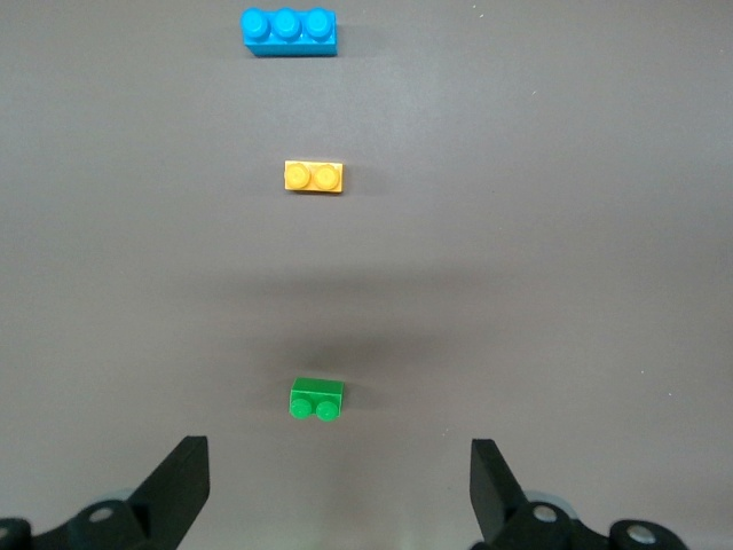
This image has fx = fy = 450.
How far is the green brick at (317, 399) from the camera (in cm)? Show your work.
Physical size: about 6.2 cm
Endpoints: (290, 397), (341, 402)
Apparent size = sqrt((341 - 290)^2 + (402 - 397)^2) = 51 px
Distance = focal length * physical size / apparent size = 450 * 6.2 / 51 = 54.7 cm
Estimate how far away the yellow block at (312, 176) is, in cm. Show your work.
Physical size: about 6.1 cm
Endpoints: (284, 175), (341, 177)
Apparent size = sqrt((341 - 284)^2 + (177 - 175)^2) = 57 px
Distance = focal length * physical size / apparent size = 450 * 6.1 / 57 = 48.2 cm
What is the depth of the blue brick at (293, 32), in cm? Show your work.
Physical size: about 9.2 cm
Endpoints: (243, 32), (336, 32)
Apparent size = 336 - 243 = 93 px
Distance = focal length * physical size / apparent size = 450 * 9.2 / 93 = 44.5 cm
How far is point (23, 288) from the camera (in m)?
0.543
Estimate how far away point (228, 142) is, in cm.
51.0
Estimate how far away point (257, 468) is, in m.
0.605
